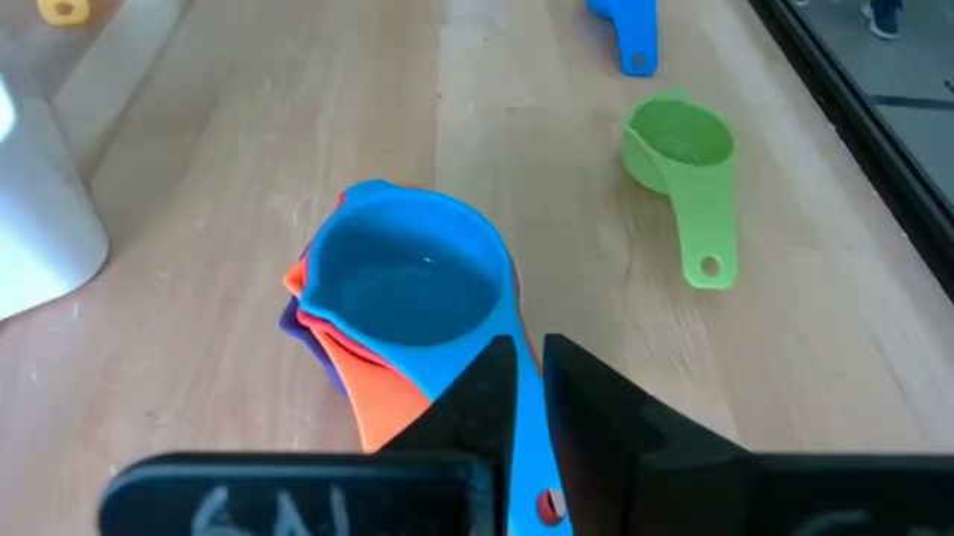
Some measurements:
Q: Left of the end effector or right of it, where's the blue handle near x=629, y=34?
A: Right.
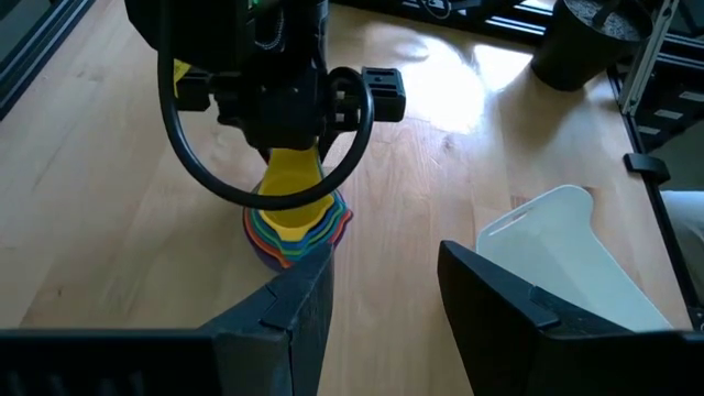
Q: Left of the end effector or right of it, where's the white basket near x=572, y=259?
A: Right.
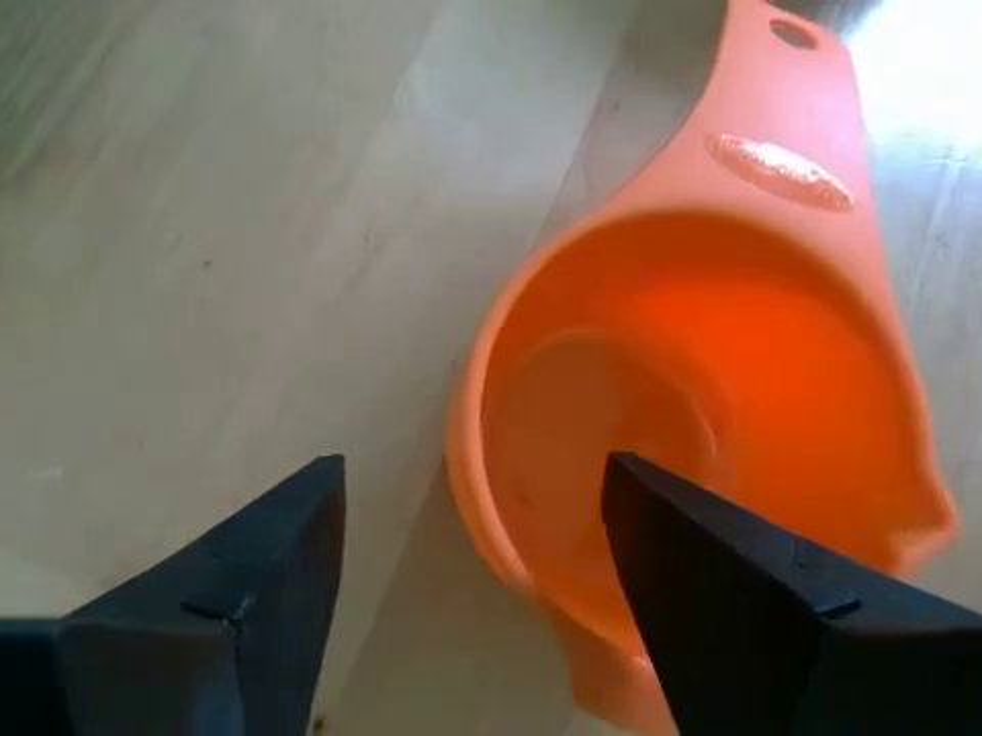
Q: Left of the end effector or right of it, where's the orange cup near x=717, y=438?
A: Right.
